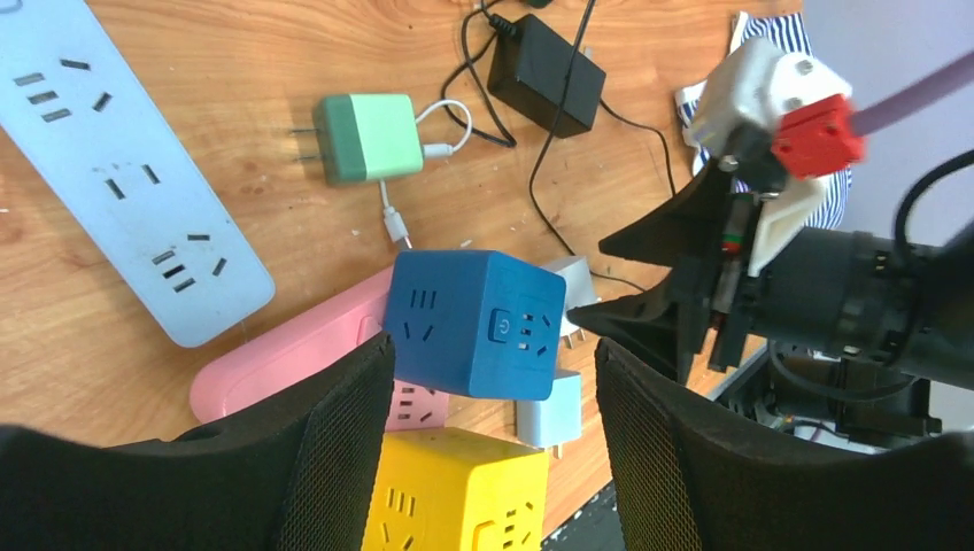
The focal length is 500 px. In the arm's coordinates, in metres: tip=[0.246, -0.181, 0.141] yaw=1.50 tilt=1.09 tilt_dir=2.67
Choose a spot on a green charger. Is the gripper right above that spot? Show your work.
Green charger: at (370, 146)
Where the gripper would land: (341, 329)
Gap right in the picture ≈ -0.001 m
Gap up in the picture ≈ 0.088 m
Picture right, in the arm's axes = (cos(yaw), sin(yaw)) = (cos(1.50), sin(1.50)) = (0.071, 0.997)
Picture up, in the arm's axes = (-sin(yaw), cos(yaw)) = (-0.997, 0.071)
Move = gap right × picture right + gap up × picture up = -0.001 × (0.071, 0.997) + 0.088 × (-0.997, 0.071) = (-0.088, 0.005) m
Goal = tip + move = (0.246, -0.181) + (-0.088, 0.005) = (0.158, -0.176) m
Distance to move = √((-0.088)² + 0.005²) = 0.088 m
Lined up (within 0.02 m)? 0.088 ≥ 0.02, so no
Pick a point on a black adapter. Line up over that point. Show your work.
Black adapter: at (532, 54)
Where the gripper would land: (341, 329)
Gap right in the picture ≈ 0.096 m
Gap up in the picture ≈ 0.166 m
Picture right, in the arm's axes = (cos(yaw), sin(yaw)) = (cos(1.50), sin(1.50)) = (0.071, 0.997)
Picture up, in the arm's axes = (-sin(yaw), cos(yaw)) = (-0.997, 0.071)
Move = gap right × picture right + gap up × picture up = 0.096 × (0.071, 0.997) + 0.166 × (-0.997, 0.071) = (-0.159, 0.107) m
Goal = tip + move = (0.246, -0.181) + (-0.159, 0.107) = (0.087, -0.074) m
Distance to move = √((-0.159)² + 0.107²) = 0.192 m
Lined up already (within 0.02 m)? 0.192 ≥ 0.02, so no
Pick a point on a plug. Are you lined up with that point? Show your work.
Plug: at (549, 418)
Where the gripper would land: (341, 329)
Gap right in the picture ≈ 0.125 m
Gap up in the picture ≈ -0.054 m
Picture right, in the arm's axes = (cos(yaw), sin(yaw)) = (cos(1.50), sin(1.50)) = (0.071, 0.997)
Picture up, in the arm's axes = (-sin(yaw), cos(yaw)) = (-0.997, 0.071)
Move = gap right × picture right + gap up × picture up = 0.125 × (0.071, 0.997) + (-0.054) × (-0.997, 0.071) = (0.063, 0.121) m
Goal = tip + move = (0.246, -0.181) + (0.063, 0.121) = (0.309, -0.060) m
Distance to move = √(0.063² + 0.121²) = 0.136 m
Lined up (within 0.02 m)? 0.136 ≥ 0.02, so no
